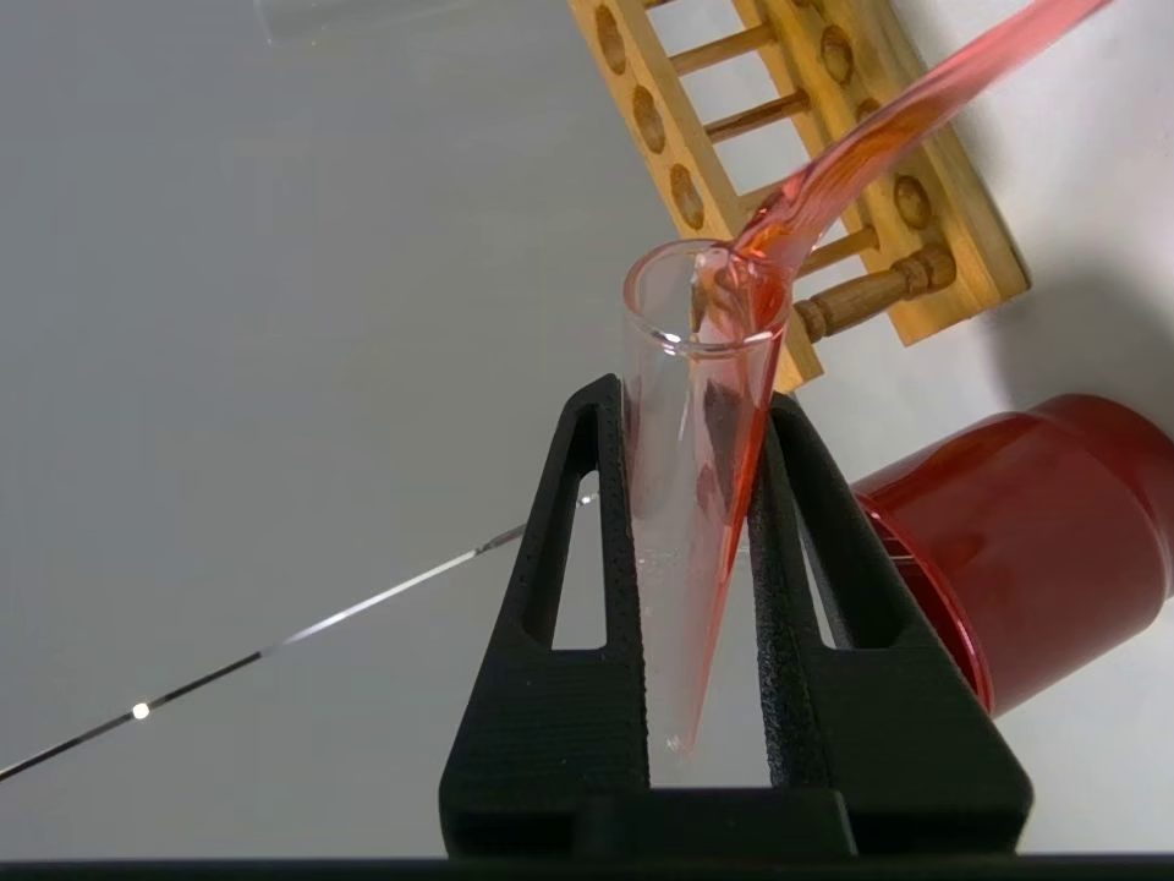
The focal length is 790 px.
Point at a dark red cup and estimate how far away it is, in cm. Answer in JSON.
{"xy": [1046, 521], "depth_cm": 21.5}
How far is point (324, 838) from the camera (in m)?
0.428
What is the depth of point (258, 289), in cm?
44.1
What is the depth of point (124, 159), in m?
0.436
